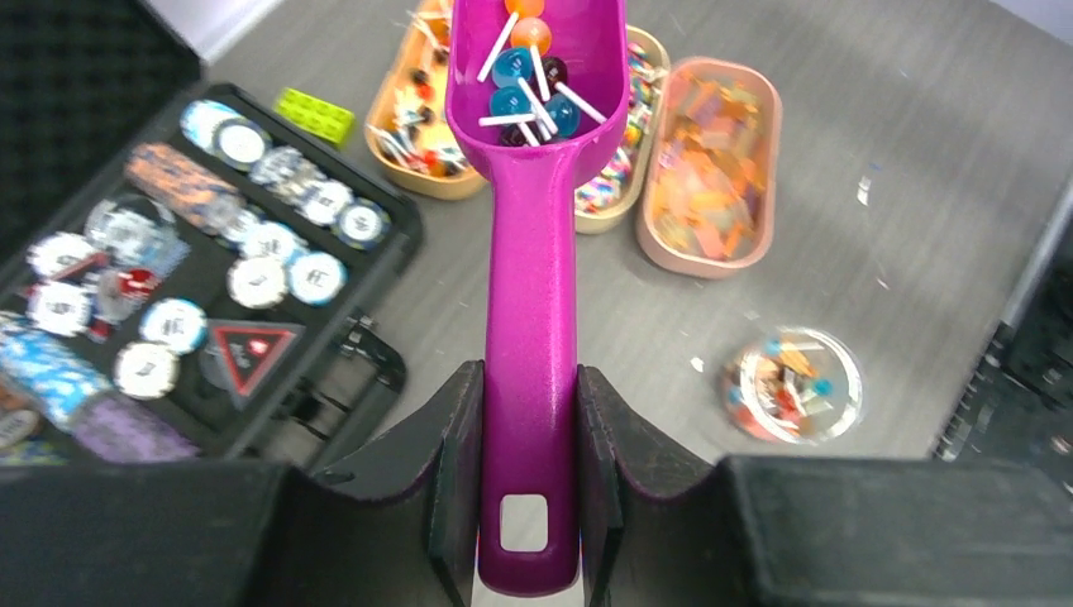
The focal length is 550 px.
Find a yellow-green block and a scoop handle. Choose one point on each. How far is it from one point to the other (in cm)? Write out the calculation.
Yellow-green block: pixel (322, 119), depth: about 46.7 cm
Scoop handle: pixel (530, 347), depth: about 13.1 cm
Gap across the image: about 25.0 cm
Depth gap = 46.7 - 13.1 = 33.6 cm
Distance = sqrt(gap across the image^2 + depth gap^2) = sqrt(25.0^2 + 33.6^2) = 41.9 cm
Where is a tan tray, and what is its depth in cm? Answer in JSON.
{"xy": [590, 221], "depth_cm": 44.0}
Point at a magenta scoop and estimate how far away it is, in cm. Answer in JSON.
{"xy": [534, 176], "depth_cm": 14.9}
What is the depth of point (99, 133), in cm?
40.3
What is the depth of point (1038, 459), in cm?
43.7
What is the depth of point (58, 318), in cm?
36.8
